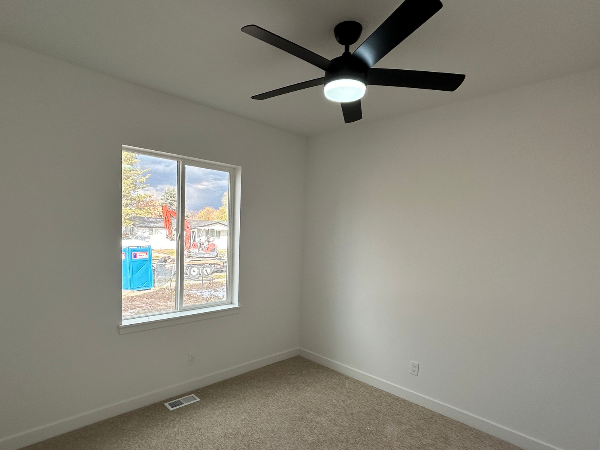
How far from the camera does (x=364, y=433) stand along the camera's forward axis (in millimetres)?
2533

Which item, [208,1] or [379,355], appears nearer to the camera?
[208,1]

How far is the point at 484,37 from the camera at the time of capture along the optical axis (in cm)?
209

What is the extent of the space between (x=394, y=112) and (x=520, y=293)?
1.81 meters

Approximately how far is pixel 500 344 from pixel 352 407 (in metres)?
1.28

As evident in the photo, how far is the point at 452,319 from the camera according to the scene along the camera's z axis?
2.93 m

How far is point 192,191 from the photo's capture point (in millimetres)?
3212

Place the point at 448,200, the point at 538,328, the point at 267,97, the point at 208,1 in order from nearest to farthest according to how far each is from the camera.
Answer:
the point at 208,1 → the point at 267,97 → the point at 538,328 → the point at 448,200

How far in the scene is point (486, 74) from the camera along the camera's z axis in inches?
99.1

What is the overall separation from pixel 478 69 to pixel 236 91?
5.60 ft

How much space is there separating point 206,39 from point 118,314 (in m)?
2.03

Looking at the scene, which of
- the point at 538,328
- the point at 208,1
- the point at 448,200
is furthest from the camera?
the point at 448,200

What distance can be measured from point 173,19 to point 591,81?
2.57 metres

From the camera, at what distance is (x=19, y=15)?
183cm

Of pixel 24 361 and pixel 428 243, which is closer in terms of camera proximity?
pixel 24 361

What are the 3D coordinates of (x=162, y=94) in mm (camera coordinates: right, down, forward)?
(-1136, -1058, 2867)

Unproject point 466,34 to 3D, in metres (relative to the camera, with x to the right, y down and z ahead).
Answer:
(0.89, -1.02, 2.06)

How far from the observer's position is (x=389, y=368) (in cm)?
329

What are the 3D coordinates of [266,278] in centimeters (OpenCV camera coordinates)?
(-38, 59, 372)

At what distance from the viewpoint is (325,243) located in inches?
153

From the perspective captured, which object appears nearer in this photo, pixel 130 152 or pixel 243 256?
pixel 130 152

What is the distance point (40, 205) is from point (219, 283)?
170cm

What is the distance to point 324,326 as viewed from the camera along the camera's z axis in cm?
386
